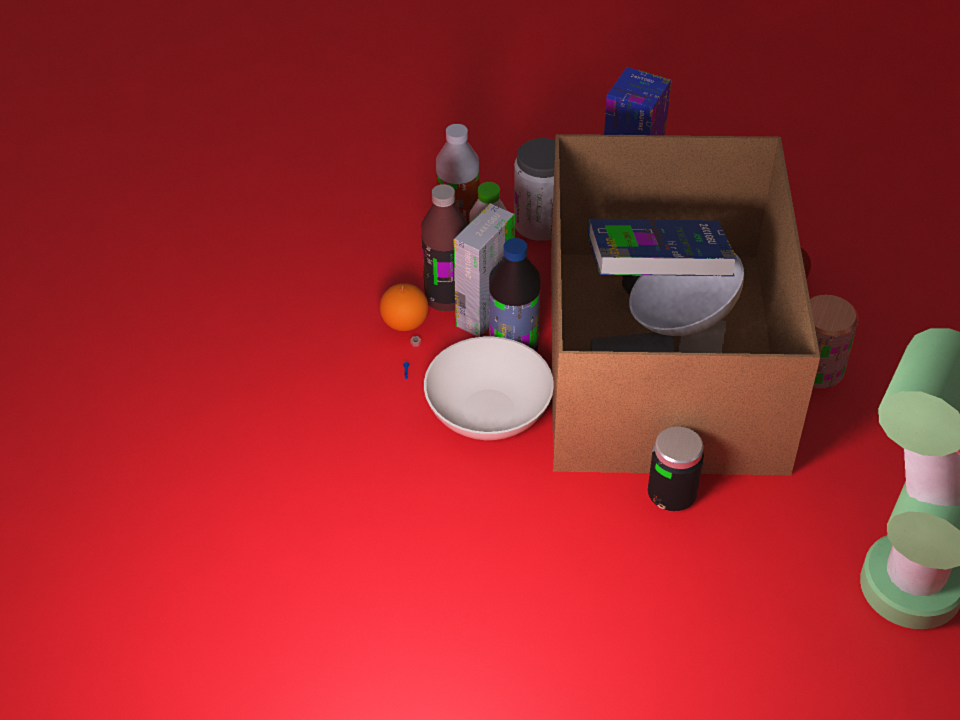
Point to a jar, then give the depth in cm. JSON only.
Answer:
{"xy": [534, 188], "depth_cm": 204.9}

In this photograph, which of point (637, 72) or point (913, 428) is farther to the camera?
point (637, 72)

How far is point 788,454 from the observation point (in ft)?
5.913

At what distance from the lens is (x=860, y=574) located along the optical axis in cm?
173.2

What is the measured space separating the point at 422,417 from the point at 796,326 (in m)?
0.492

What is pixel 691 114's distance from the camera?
7.632 feet

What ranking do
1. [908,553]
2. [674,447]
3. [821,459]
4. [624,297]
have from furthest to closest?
[624,297] → [821,459] → [674,447] → [908,553]

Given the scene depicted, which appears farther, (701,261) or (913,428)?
(701,261)

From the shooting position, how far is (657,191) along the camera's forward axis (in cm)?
201.1

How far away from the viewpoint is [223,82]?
7.846 feet

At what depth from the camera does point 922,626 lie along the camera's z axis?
167.1cm

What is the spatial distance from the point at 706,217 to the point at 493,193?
31.1 cm

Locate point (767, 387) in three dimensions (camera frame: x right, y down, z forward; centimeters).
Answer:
(33.9, 3.2, 171.1)

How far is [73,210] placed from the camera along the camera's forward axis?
2.180 m

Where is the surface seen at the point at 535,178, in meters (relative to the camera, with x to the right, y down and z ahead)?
(0.078, -0.255, 2.040)

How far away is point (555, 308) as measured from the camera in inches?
72.52

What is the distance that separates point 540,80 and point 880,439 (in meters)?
0.870

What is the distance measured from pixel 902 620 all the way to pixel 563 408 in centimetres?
46.1

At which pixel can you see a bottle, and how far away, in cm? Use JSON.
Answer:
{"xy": [515, 296], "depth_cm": 186.9}
